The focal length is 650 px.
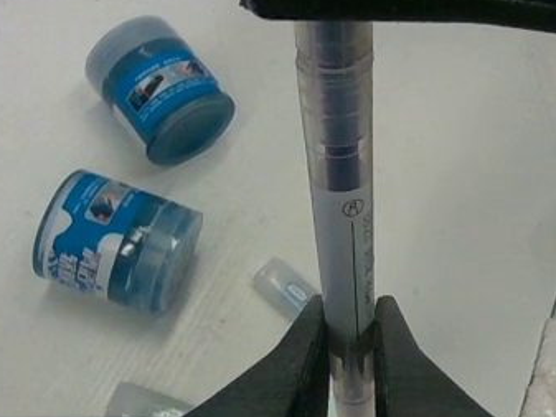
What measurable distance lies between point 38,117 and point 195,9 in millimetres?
143

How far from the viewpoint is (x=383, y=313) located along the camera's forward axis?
12.7 centimetres

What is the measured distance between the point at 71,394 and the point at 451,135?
0.317m

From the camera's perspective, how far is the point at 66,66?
464 mm

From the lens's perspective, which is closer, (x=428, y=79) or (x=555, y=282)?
(x=555, y=282)

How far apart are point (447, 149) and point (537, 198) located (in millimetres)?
80

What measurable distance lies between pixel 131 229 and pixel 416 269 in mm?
192

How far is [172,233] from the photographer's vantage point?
356 millimetres

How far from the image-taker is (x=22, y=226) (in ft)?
1.344

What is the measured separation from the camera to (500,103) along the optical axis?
51.4cm

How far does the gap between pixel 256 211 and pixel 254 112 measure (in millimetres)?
79

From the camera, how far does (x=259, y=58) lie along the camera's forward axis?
1.618 feet

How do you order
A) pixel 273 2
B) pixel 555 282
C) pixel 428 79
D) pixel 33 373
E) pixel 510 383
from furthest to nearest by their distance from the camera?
1. pixel 428 79
2. pixel 555 282
3. pixel 510 383
4. pixel 33 373
5. pixel 273 2

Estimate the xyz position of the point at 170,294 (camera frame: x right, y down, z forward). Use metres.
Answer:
(-0.059, 0.048, 0.373)

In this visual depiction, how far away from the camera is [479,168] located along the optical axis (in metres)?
0.481

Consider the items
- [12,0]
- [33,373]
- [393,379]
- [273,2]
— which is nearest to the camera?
[273,2]

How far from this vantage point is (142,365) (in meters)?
0.382

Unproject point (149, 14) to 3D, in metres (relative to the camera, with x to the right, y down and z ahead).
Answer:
(-0.092, -0.142, 0.495)

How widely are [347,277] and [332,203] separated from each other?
0.017 meters

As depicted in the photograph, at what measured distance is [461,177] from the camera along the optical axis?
47.5 centimetres

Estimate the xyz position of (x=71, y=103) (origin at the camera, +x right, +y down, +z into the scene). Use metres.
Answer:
(-0.134, -0.069, 0.452)

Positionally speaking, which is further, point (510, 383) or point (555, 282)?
point (555, 282)

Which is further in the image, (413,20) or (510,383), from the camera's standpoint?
(510,383)
